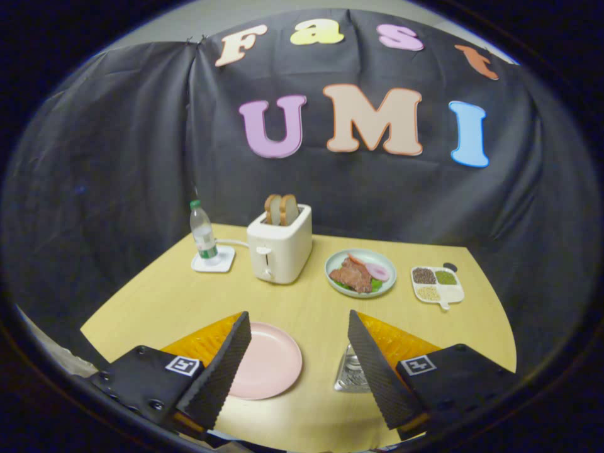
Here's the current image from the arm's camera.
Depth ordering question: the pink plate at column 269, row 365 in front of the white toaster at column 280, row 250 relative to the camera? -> Yes
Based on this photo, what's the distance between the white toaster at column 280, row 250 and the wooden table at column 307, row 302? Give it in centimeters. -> 15.4 cm
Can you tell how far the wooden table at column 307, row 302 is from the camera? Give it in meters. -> 0.454 m
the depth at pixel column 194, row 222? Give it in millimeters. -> 522 mm
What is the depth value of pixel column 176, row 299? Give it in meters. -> 0.445 m
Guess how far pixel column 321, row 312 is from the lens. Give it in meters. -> 0.422 m
